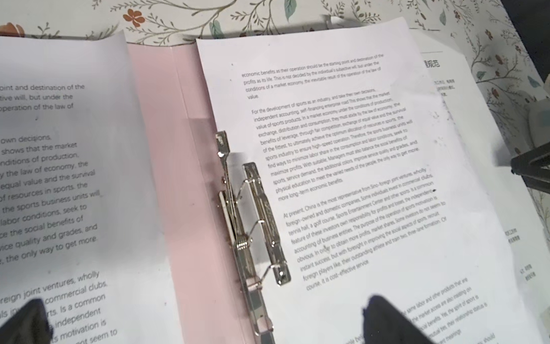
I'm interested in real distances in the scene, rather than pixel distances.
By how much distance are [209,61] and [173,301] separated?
149 mm

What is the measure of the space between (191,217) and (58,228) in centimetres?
7.6

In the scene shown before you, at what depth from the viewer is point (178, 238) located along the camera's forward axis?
0.202 meters

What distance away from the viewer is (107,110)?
0.616 ft

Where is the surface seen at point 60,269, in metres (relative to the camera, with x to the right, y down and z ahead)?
(-0.108, 0.047, 0.161)

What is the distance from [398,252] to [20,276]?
25.6 cm

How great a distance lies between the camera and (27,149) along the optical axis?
16.1 centimetres

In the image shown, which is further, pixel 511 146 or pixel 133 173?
pixel 511 146

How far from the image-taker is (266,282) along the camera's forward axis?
0.227 metres

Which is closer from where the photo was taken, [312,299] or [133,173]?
[133,173]

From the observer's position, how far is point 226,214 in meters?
0.219

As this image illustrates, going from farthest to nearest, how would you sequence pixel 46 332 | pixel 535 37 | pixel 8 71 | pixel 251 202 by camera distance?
pixel 535 37
pixel 251 202
pixel 8 71
pixel 46 332

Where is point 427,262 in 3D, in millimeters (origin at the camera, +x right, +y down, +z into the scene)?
(113, 62, 305)

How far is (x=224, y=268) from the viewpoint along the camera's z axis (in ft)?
0.707

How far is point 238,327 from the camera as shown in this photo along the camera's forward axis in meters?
0.213

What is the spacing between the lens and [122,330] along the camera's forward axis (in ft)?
0.564

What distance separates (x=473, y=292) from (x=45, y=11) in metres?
0.373

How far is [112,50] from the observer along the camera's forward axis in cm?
19.3

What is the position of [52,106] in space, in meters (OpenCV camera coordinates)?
(-0.127, -0.034, 0.171)

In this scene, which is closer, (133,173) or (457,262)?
(133,173)

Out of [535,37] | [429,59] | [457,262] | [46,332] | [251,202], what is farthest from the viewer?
[535,37]

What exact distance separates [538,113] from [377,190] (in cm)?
34.8

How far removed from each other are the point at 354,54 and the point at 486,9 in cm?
39.3
